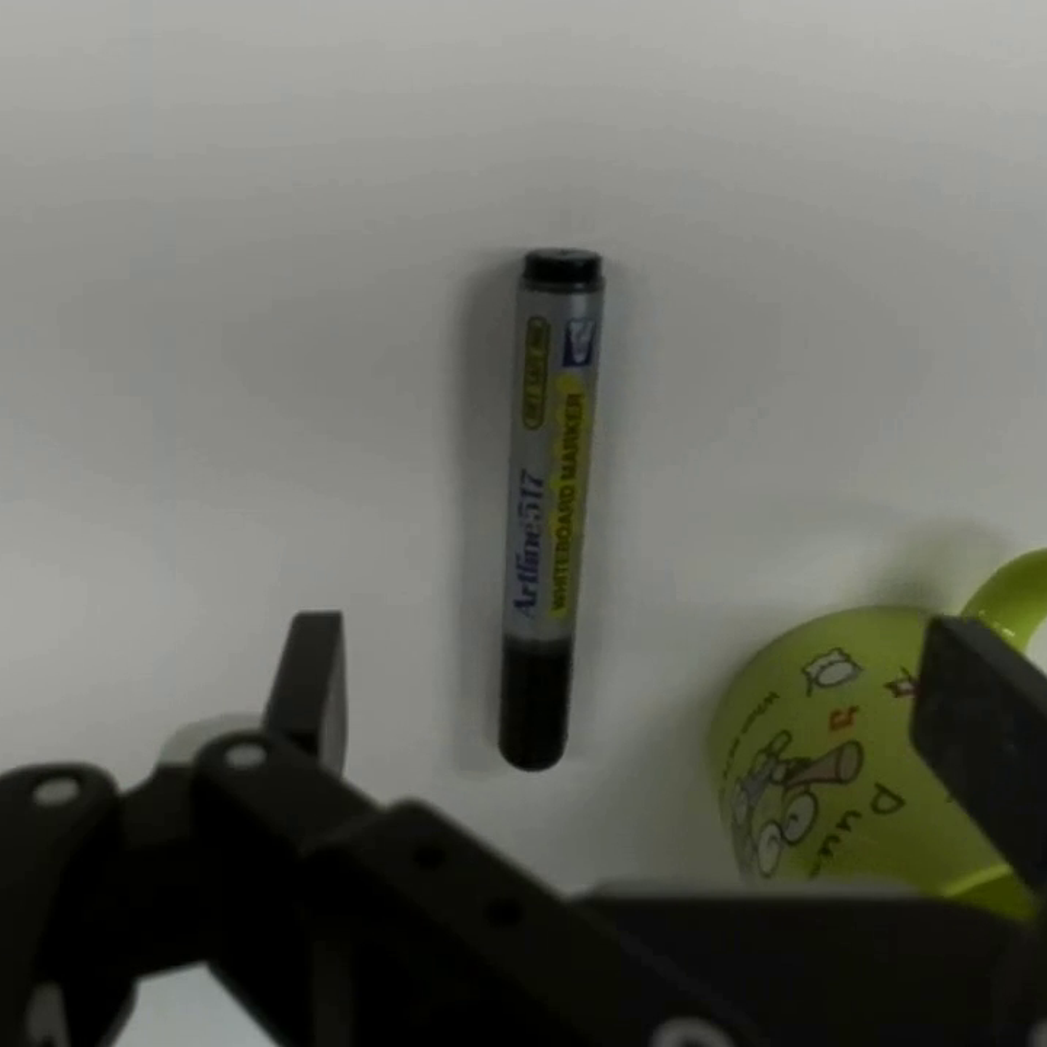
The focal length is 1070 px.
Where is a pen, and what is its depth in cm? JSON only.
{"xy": [550, 496], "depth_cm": 23.9}
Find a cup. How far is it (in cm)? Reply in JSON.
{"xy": [839, 727], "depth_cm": 23.0}
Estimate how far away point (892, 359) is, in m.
0.243
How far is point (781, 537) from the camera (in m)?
0.260
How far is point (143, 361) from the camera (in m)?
0.247
